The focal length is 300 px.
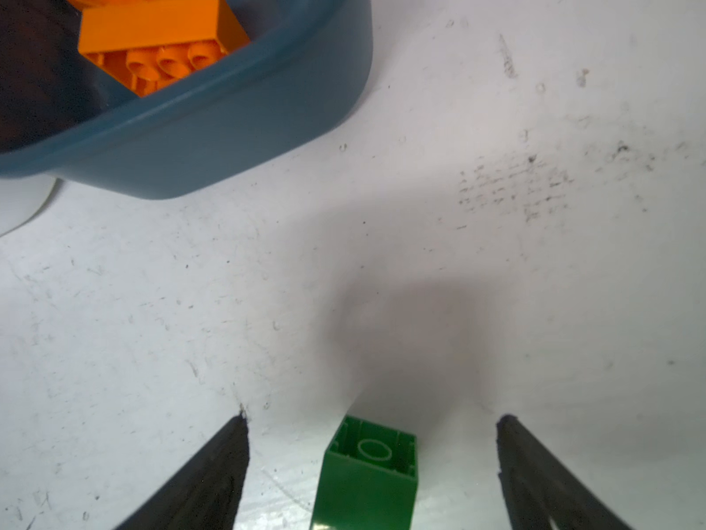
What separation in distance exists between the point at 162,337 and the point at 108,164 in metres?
0.081

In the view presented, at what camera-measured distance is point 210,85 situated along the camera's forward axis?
0.080 metres

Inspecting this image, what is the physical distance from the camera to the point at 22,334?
16.6cm

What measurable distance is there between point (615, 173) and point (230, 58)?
147mm

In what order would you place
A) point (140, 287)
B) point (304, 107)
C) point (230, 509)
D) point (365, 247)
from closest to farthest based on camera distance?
point (230, 509), point (304, 107), point (365, 247), point (140, 287)

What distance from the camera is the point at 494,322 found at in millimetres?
121

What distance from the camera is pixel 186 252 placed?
0.498ft

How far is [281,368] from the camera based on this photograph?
0.137m

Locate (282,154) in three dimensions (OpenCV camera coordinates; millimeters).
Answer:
(-32, -47, 138)

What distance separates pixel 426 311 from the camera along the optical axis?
127 mm

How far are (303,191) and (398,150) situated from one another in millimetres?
48

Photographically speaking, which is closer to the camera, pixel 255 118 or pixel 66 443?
pixel 255 118

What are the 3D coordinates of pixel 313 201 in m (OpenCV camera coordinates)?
(-0.018, -0.028, 0.141)

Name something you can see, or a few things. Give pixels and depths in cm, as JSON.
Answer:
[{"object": "lone green brick", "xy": [366, 477], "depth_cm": 9.7}]

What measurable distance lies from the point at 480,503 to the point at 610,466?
5.1 cm

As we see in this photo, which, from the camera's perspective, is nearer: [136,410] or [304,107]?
[304,107]

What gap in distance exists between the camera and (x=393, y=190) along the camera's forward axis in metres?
0.134

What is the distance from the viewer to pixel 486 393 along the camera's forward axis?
11.9cm
